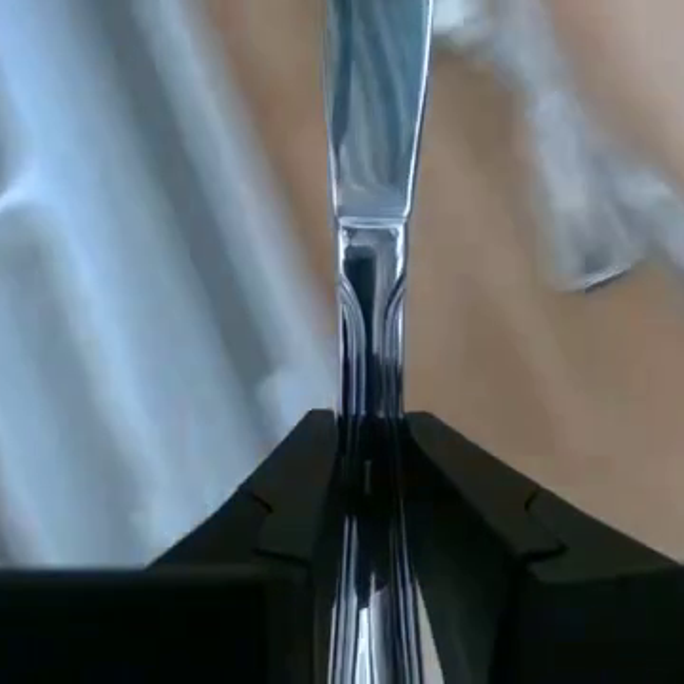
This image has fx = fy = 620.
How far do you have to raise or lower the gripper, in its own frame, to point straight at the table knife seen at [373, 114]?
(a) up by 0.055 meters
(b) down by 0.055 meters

a

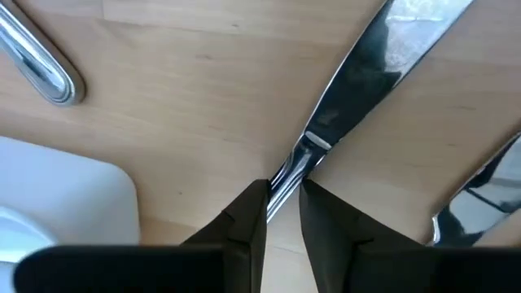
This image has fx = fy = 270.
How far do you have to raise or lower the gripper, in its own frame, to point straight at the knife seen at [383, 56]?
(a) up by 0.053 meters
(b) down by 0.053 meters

a

